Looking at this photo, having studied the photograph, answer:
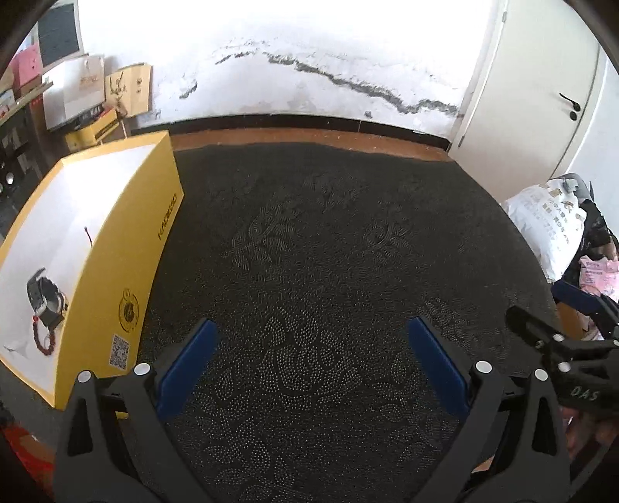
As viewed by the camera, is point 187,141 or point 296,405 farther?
point 187,141

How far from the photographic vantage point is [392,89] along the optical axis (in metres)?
1.27

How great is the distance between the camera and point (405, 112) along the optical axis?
1.41 meters

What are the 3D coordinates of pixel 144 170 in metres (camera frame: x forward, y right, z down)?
(0.188, -0.168, -0.081)

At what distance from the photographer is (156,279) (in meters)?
0.23

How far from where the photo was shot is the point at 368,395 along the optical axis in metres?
0.18

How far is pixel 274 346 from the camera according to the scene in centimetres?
20.5

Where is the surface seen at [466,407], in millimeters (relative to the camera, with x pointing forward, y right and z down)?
(52, 51, 51)

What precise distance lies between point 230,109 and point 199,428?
1613 mm

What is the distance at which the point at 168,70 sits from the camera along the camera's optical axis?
950 mm

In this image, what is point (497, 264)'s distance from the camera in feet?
1.00

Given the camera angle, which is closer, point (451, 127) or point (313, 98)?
point (313, 98)

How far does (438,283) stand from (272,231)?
0.726 ft

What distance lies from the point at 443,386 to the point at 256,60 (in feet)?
5.18

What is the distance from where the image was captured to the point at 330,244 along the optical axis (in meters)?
0.29

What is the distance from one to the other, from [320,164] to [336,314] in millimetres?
271

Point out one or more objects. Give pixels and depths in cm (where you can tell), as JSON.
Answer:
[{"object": "yellow box", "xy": [128, 251], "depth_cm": 17.1}, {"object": "watch", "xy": [44, 300]}, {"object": "dark mat", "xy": [329, 251], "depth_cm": 28.1}]

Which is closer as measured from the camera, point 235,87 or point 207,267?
point 207,267
